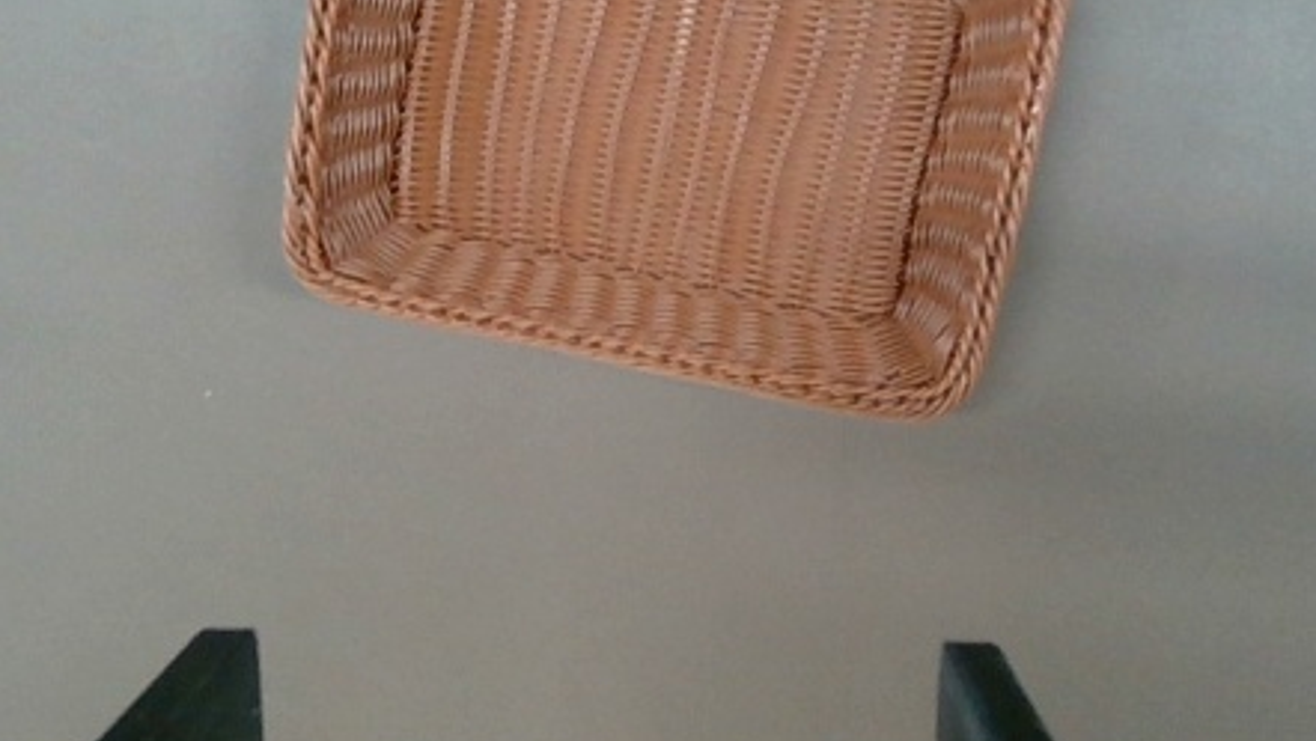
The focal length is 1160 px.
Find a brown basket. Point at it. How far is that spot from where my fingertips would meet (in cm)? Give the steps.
Where the fingertips would meet: at (600, 704), depth ≈ 16.4 cm
Brown basket: at (674, 105), depth ≈ 59.8 cm
Forward = object depth - fingertip depth = 59.8 - 16.4 = 43.4 cm
Right of the fingertips ≈ 1.1 cm
Down from the fingertips ≈ -14.7 cm
Distance = sqrt(forward^2 + right^2 + down^2) = sqrt(43.4^2 + 1.1^2 + (-14.7)^2) = 45.8 cm
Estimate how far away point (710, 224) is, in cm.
60.8
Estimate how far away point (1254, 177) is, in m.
0.600
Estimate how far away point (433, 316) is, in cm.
56.6
